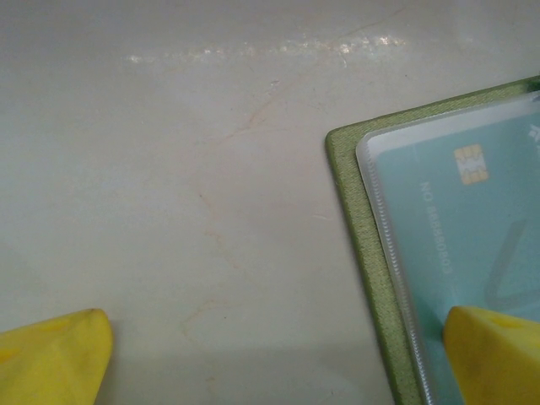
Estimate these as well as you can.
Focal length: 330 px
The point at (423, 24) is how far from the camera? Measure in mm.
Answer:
approximately 106 mm
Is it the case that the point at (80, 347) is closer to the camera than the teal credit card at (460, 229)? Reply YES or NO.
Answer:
YES
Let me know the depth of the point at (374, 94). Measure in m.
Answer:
approximately 0.104 m
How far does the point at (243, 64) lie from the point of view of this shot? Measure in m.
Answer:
approximately 0.104 m
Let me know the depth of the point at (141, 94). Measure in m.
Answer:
approximately 0.102 m
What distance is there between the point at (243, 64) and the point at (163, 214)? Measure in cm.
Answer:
approximately 5.3 cm
